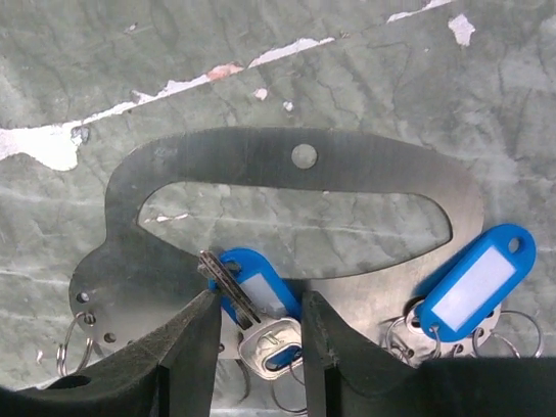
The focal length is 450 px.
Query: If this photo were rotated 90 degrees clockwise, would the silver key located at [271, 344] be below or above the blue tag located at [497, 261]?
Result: above
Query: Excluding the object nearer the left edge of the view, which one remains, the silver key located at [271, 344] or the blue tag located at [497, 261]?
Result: the blue tag
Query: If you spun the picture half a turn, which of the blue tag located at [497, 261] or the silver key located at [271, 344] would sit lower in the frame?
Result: the blue tag
